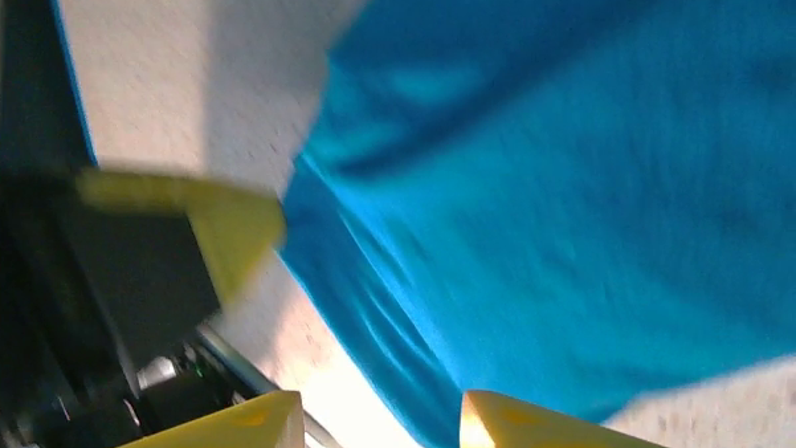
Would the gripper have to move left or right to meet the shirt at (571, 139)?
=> right
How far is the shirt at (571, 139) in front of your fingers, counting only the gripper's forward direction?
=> 7.7 centimetres
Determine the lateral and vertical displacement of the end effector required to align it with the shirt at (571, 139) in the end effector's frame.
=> right by 5.5 centimetres, up by 2.8 centimetres
